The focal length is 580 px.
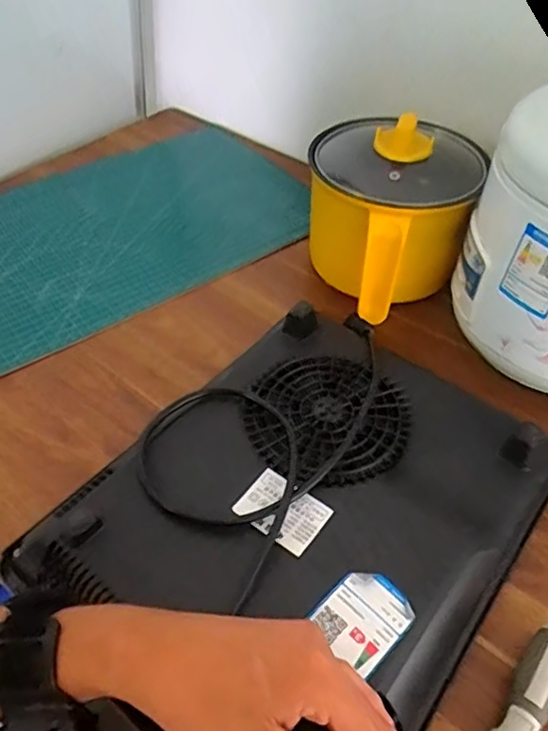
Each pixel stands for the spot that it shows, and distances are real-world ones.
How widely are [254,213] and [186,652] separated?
1.770 ft

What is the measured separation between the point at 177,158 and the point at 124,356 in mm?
361

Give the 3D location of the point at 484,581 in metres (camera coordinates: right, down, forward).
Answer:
(0.139, 0.143, 0.386)

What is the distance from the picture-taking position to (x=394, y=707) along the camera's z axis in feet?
1.044

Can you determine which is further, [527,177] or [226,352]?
[226,352]

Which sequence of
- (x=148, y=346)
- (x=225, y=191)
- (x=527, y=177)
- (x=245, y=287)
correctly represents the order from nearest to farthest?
1. (x=527, y=177)
2. (x=148, y=346)
3. (x=245, y=287)
4. (x=225, y=191)

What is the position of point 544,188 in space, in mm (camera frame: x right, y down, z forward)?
(200, -130, 431)

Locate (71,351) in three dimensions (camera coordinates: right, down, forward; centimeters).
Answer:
(-19.1, -1.3, 54.9)

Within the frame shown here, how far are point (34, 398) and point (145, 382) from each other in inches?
3.82

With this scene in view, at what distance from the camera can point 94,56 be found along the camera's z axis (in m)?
0.792

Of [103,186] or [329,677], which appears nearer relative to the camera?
[329,677]

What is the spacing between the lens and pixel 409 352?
0.543 meters

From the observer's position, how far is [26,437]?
48.8 centimetres

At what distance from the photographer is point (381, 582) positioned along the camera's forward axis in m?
0.350

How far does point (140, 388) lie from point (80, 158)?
444mm

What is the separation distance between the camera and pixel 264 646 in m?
0.268

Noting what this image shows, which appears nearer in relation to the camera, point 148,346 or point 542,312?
point 542,312

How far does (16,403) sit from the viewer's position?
514 millimetres

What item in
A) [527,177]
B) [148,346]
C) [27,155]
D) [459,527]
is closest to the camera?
[459,527]

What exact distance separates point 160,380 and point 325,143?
284 millimetres

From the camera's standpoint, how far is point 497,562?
0.395 m

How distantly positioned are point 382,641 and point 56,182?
68.0 centimetres

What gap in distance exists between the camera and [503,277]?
0.472m
